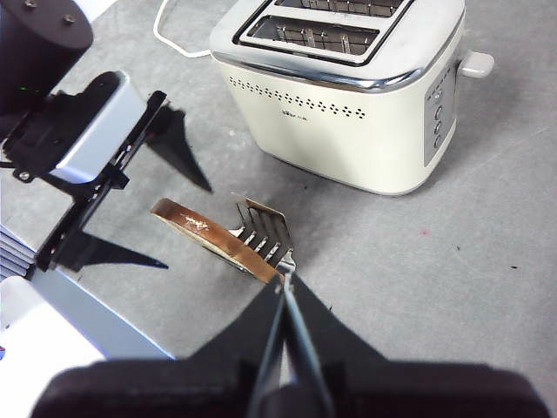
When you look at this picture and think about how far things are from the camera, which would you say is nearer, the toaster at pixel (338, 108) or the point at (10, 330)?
The toaster at pixel (338, 108)

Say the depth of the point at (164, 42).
0.809 meters

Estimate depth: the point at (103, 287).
0.516 meters

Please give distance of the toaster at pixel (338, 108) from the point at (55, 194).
0.515 meters

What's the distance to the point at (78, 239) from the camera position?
0.278 meters

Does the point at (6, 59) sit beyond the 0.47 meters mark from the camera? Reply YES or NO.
NO

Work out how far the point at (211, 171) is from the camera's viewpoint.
0.575 meters

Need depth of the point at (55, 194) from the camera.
0.644 meters

